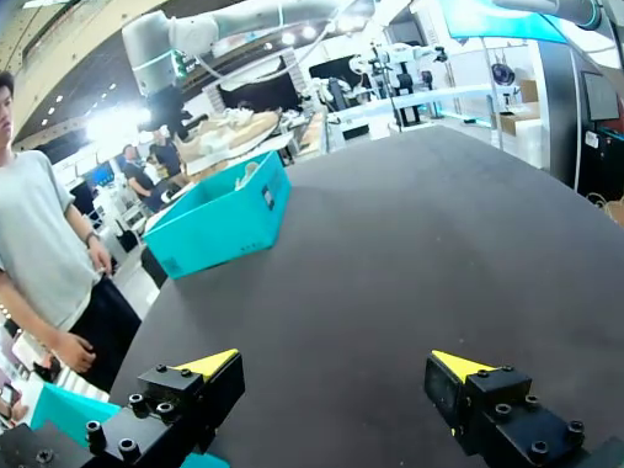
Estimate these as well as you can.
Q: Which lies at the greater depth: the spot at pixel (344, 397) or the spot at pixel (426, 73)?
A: the spot at pixel (426, 73)
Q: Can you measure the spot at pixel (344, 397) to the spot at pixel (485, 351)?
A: around 5.9 in
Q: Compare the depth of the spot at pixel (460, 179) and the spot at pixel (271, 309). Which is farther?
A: the spot at pixel (460, 179)
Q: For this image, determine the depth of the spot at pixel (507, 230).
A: around 12.6 in
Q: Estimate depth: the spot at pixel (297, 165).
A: around 41.7 in
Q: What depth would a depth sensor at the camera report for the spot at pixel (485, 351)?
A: around 7.7 in
